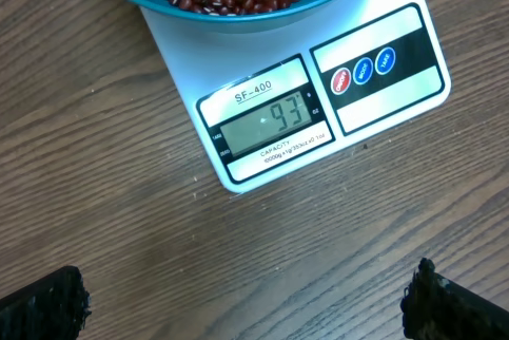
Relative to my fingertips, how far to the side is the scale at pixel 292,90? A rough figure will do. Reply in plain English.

The left-right offset of the scale at pixel 292,90 with respect to the end effector is 1in to the right.

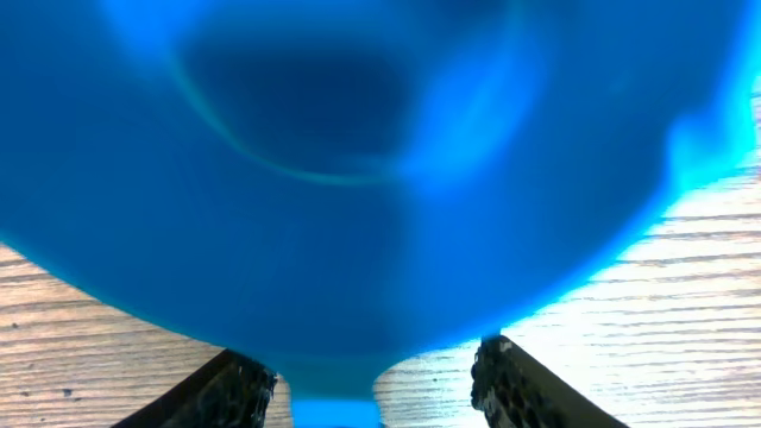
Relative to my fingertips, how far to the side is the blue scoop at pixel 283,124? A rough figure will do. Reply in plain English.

The left-right offset of the blue scoop at pixel 283,124 with respect to the end effector is 1in to the left.

